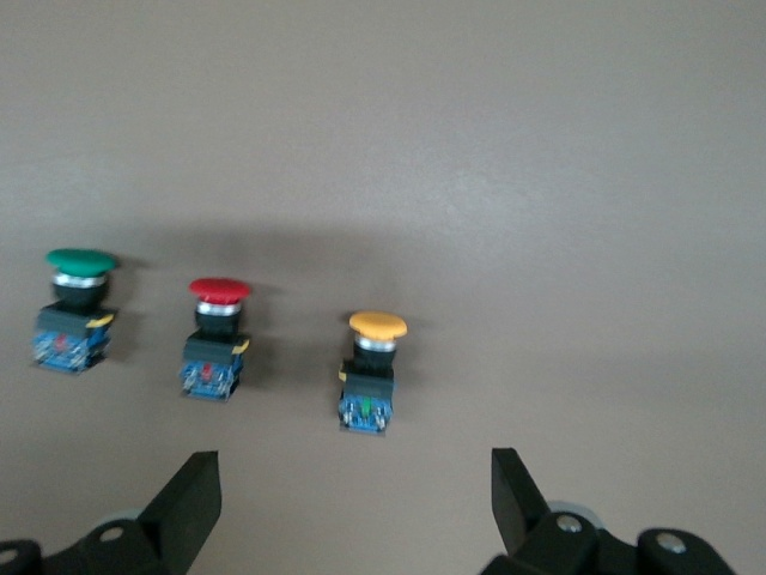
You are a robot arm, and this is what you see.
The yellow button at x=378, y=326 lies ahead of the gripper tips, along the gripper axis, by 6 inches.
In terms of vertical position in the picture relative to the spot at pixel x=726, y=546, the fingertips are further up.
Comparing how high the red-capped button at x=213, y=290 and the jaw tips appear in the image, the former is higher.
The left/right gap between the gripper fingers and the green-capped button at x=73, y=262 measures 7 inches to the left.
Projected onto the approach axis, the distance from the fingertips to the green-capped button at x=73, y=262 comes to 6 inches.
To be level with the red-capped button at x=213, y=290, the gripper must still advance 6 inches.
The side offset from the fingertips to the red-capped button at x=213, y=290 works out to 4 inches to the left.
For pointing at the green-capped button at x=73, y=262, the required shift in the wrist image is up.
